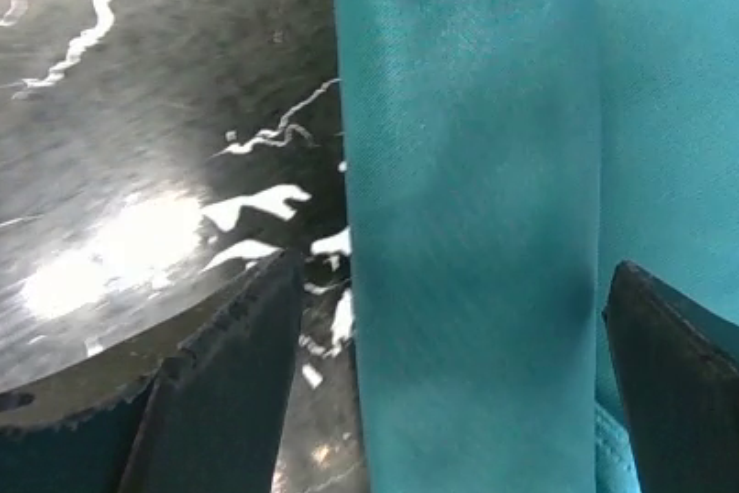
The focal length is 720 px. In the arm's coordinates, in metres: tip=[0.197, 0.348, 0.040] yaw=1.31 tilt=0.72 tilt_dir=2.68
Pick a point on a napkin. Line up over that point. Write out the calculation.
Napkin: pixel (466, 197)
Going straight down, the gripper lands at: (443, 272)
Offset right in the picture ≈ 0.005 m
Offset up in the picture ≈ 0.016 m
Picture right, in the arm's axes = (cos(yaw), sin(yaw)) = (cos(1.31), sin(1.31)) = (0.258, 0.966)
Picture up, in the arm's axes = (-sin(yaw), cos(yaw)) = (-0.966, 0.258)
Move = offset right * picture right + offset up * picture up = 0.005 * (0.258, 0.966) + 0.016 * (-0.966, 0.258) = (-0.014, 0.009) m
Goal = tip + move = (0.197, 0.348) + (-0.014, 0.009) = (0.183, 0.357) m
Distance to move = sqrt((-0.014)^2 + 0.009^2) = 0.017 m
Lined up before the move (within 0.02 m)? 0.017 < 0.02, so yes
